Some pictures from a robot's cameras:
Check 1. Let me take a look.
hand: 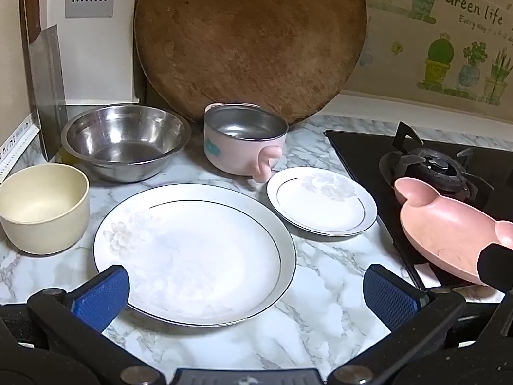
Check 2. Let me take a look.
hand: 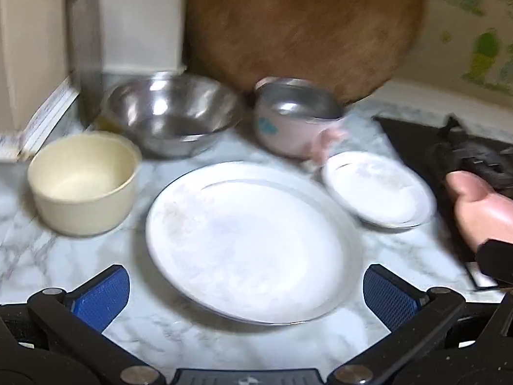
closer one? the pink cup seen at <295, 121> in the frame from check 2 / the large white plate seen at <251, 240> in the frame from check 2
the large white plate
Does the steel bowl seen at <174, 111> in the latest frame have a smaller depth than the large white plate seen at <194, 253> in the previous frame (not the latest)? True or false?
false
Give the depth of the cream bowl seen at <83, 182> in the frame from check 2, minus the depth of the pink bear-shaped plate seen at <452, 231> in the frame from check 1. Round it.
-7 cm
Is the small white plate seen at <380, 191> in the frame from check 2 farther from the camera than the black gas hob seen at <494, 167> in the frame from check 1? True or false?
false
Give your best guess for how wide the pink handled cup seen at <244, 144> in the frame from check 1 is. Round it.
12 cm
